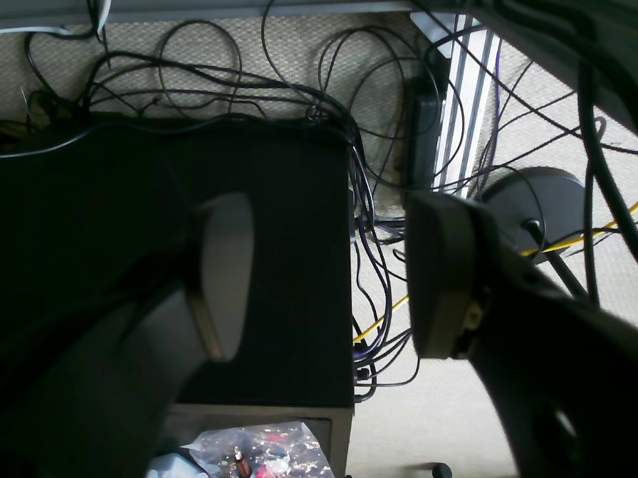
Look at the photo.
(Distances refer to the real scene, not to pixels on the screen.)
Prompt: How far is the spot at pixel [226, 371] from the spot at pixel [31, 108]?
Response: 66.3 cm or so.

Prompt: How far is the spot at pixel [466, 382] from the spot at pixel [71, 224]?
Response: 98.4 cm or so.

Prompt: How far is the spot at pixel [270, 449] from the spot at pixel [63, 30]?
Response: 65.8 cm or so.

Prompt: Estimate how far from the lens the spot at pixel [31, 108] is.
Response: Approximately 68.2 cm.

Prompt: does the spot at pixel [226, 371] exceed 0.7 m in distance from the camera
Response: no

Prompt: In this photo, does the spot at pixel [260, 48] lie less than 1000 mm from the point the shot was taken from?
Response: yes

